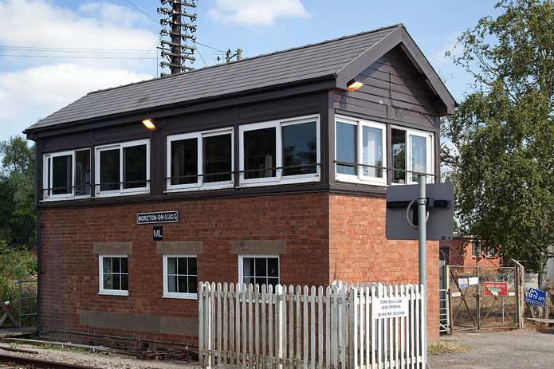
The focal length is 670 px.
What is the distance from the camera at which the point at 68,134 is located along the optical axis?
17.5 metres

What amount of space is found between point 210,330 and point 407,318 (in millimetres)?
3454

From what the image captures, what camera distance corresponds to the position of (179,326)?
14.8 meters

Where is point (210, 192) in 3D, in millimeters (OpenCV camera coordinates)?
(-1438, 171, 14365)

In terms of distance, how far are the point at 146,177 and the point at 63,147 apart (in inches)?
131

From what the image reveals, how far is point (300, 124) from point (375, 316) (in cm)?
441

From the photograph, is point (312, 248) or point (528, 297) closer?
point (312, 248)

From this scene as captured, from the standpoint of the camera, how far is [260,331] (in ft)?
41.5

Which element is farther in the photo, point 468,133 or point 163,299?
point 468,133

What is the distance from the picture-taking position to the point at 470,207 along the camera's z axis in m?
23.2

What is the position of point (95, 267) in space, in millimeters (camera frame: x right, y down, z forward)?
(-4561, 2080, 16724)

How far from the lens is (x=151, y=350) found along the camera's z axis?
47.9 feet

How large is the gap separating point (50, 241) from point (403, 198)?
11.3 metres

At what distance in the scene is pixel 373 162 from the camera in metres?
13.8

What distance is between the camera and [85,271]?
17.0 m

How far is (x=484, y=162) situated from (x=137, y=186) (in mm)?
11683

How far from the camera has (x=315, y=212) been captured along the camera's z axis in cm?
1258

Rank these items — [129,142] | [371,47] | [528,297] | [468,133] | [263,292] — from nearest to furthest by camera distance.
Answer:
[263,292] → [371,47] → [129,142] → [528,297] → [468,133]

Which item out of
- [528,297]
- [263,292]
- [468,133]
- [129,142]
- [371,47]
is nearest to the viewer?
[263,292]

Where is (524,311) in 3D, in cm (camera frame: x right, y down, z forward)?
(701, 360, 1930)

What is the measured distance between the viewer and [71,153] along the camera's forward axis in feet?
57.6

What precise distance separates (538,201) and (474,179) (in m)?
2.10

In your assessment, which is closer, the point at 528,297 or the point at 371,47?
the point at 371,47
